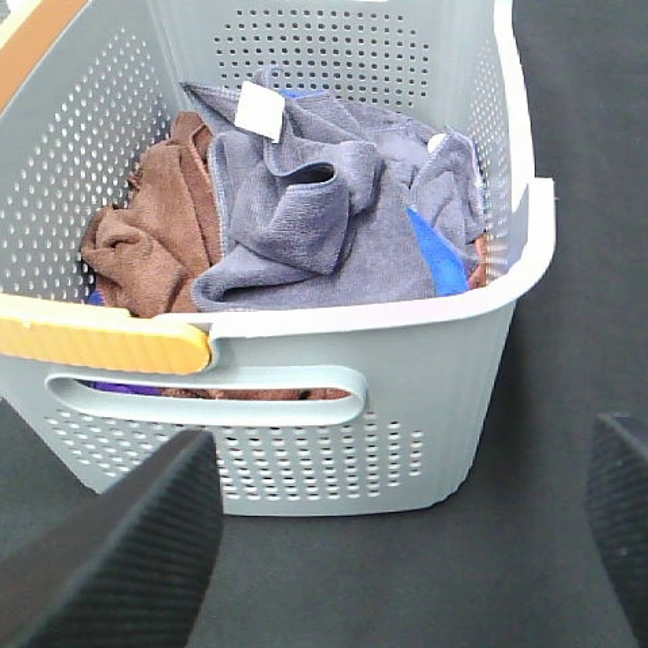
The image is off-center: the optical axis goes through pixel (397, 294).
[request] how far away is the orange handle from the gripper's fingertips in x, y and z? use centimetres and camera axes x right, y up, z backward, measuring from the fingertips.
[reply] (-10.1, 1.5, -10.2)
